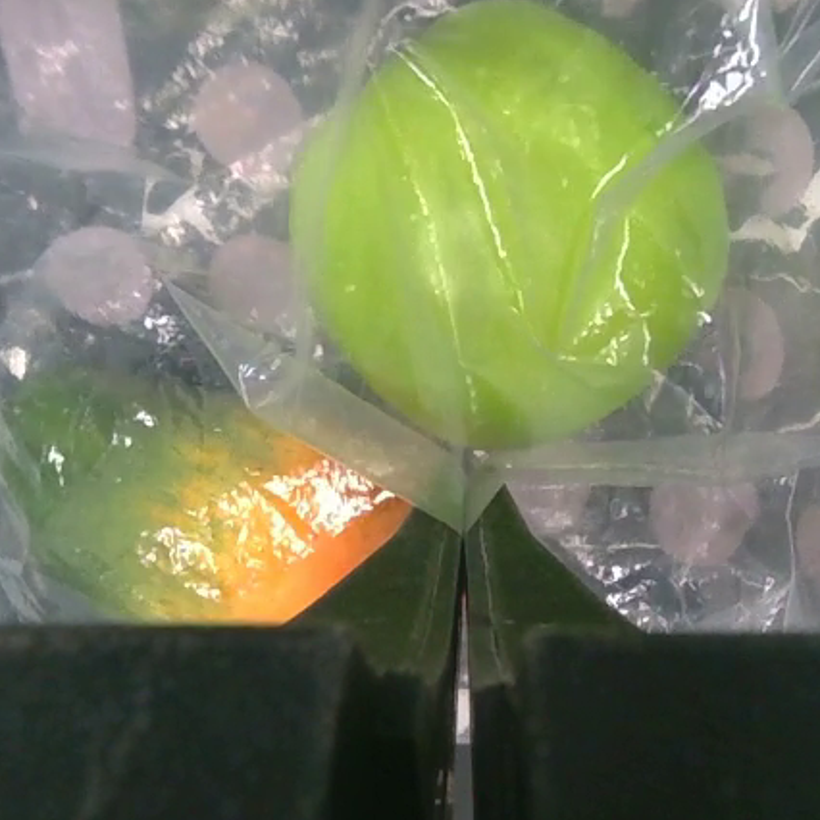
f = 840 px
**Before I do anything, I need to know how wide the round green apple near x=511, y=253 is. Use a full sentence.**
In reality, the round green apple near x=511, y=253 is 3.0 in wide.

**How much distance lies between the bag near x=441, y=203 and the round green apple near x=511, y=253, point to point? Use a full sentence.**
The vector from the bag near x=441, y=203 to the round green apple near x=511, y=253 has a length of 0.6 in.

